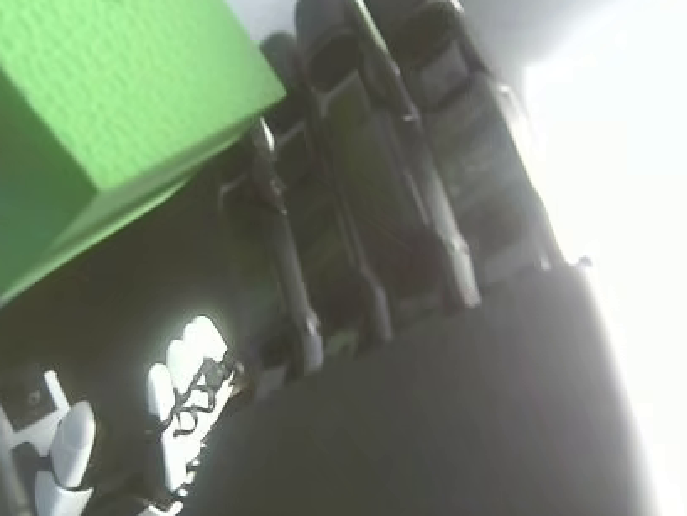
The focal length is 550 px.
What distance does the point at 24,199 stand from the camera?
9.8cm

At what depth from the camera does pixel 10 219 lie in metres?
0.104

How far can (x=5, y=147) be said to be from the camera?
0.305ft

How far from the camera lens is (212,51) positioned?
0.116m

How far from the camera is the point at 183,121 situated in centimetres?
10.4

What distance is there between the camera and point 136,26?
0.345ft

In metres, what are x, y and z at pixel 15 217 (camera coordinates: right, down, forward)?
(-0.061, -0.007, 0.102)

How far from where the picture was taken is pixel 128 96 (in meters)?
0.098

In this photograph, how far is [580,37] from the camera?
372 millimetres

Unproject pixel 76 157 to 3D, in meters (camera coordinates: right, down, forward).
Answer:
(-0.041, -0.016, 0.086)

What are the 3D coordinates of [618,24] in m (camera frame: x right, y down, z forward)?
(0.172, -0.145, 0.351)

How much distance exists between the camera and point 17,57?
0.086m
